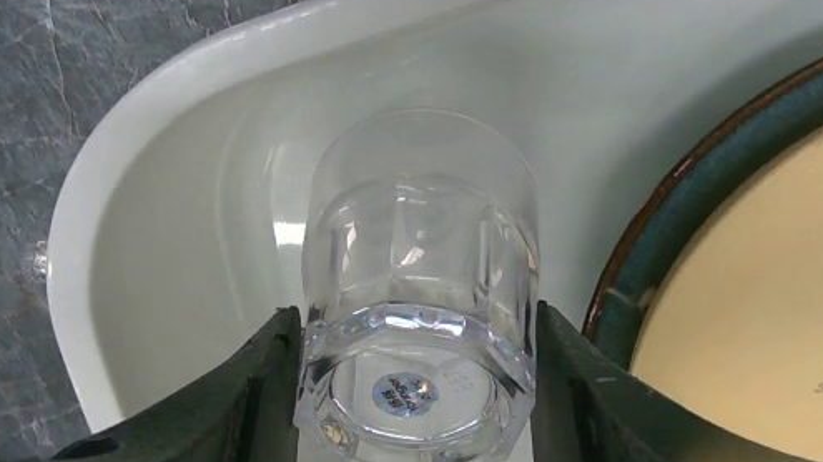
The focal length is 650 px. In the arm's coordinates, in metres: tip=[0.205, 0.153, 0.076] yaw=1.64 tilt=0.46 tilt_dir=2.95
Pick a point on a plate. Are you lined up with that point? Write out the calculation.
Plate: at (802, 324)
Going straight down, the gripper lands at: (418, 327)
Gap right in the picture ≈ 0.140 m
Gap up in the picture ≈ -0.042 m
Picture right, in the arm's axes = (cos(yaw), sin(yaw)) = (cos(1.64), sin(1.64)) = (-0.069, 0.998)
Picture up, in the arm's axes = (-sin(yaw), cos(yaw)) = (-0.998, -0.069)
Move = gap right × picture right + gap up × picture up = 0.140 × (-0.069, 0.998) + (-0.042) × (-0.998, -0.069) = (0.032, 0.143) m
Goal = tip + move = (0.205, 0.153) + (0.032, 0.143) = (0.237, 0.296) m
Length of the move = √(0.032² + 0.143²) = 0.147 m
Lined up (within 0.02 m)? 0.147 ≥ 0.02, so no
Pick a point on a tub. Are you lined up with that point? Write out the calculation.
Tub: at (187, 175)
Going straight down, the gripper lands at: (418, 327)
Gap right in the picture ≈ -0.055 m
Gap up in the picture ≈ 0.027 m
Picture right, in the arm's axes = (cos(yaw), sin(yaw)) = (cos(1.64), sin(1.64)) = (-0.069, 0.998)
Picture up, in the arm's axes = (-sin(yaw), cos(yaw)) = (-0.998, -0.069)
Move = gap right × picture right + gap up × picture up = -0.055 × (-0.069, 0.998) + 0.027 × (-0.998, -0.069) = (-0.023, -0.057) m
Goal = tip + move = (0.205, 0.153) + (-0.023, -0.057) = (0.182, 0.096) m
Length of the move = √((-0.023)² + (-0.057)²) = 0.061 m
Lined up (within 0.02 m)? 0.061 ≥ 0.02, so no
